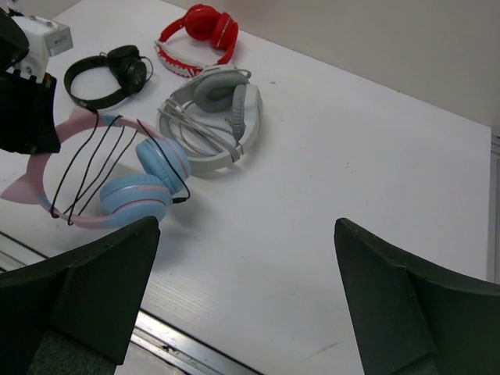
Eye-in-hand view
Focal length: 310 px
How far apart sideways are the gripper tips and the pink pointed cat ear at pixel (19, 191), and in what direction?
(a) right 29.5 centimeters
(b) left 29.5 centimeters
b
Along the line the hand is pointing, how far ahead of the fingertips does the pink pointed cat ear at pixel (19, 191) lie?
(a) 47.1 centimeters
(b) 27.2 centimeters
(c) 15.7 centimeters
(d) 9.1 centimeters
c
